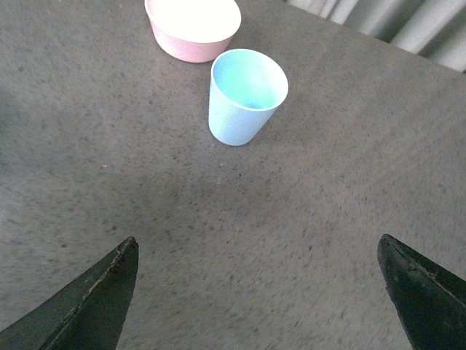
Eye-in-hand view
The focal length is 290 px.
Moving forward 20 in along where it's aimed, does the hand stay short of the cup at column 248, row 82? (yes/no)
no
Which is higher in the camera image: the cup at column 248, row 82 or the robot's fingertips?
the cup at column 248, row 82
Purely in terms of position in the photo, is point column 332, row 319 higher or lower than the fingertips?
lower
